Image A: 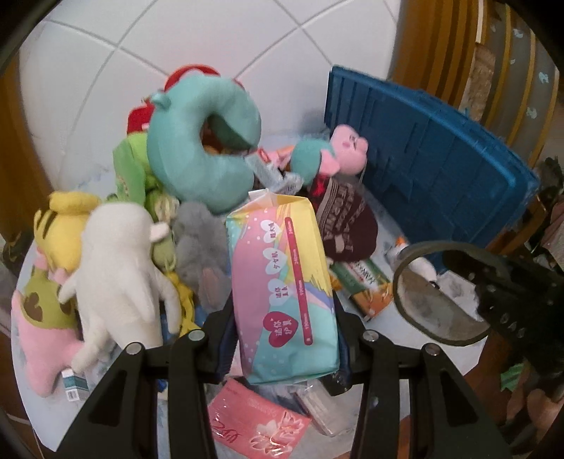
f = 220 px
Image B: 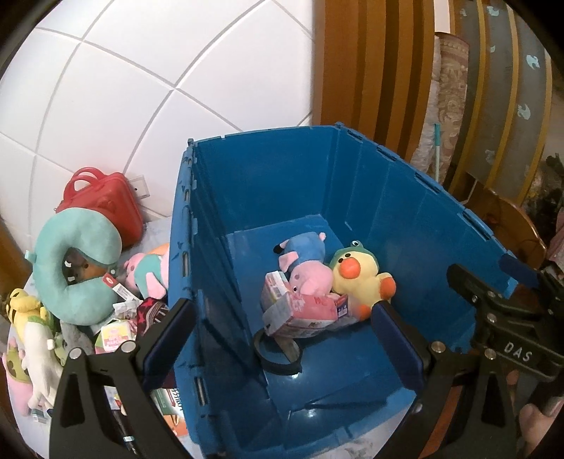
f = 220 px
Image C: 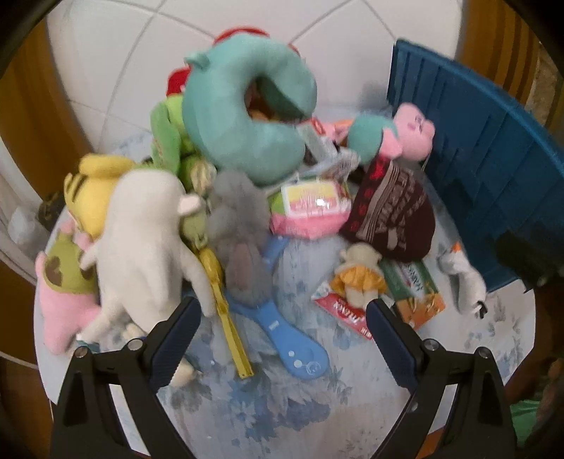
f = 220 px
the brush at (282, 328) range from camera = 11 inches.
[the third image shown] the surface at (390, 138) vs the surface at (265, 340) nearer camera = The surface at (265, 340).
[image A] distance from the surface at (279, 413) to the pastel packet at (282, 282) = 8 inches.
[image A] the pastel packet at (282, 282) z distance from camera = 4 inches.
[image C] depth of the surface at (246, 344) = 11 inches.
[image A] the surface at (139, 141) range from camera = 12 inches.
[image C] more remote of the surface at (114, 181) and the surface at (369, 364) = The surface at (114, 181).
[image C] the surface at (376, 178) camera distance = 13 inches.
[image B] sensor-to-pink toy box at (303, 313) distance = 13 inches.
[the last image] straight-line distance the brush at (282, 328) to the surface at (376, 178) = 11 inches.
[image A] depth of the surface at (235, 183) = 15 inches.
